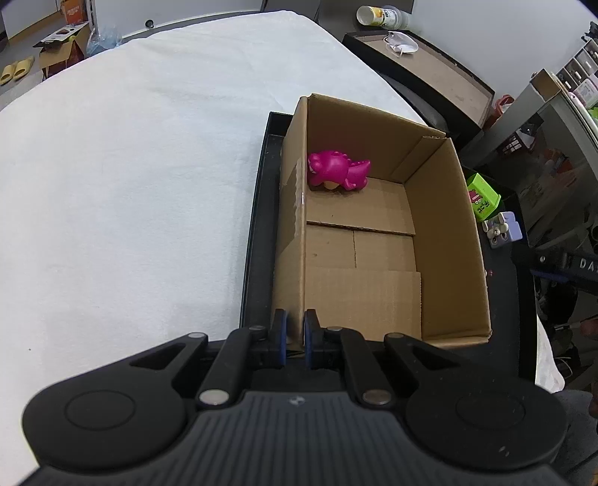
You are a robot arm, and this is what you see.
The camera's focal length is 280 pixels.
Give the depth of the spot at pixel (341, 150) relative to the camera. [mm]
Somewhere near 256 mm.
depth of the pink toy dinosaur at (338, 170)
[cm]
Somewhere near 24.6 cm.
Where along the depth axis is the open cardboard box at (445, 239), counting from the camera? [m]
I'd say 0.228 m.
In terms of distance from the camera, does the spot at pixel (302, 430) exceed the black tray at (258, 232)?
no
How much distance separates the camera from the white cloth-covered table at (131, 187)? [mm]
About 240 mm from the camera.
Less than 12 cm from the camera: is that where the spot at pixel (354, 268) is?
no
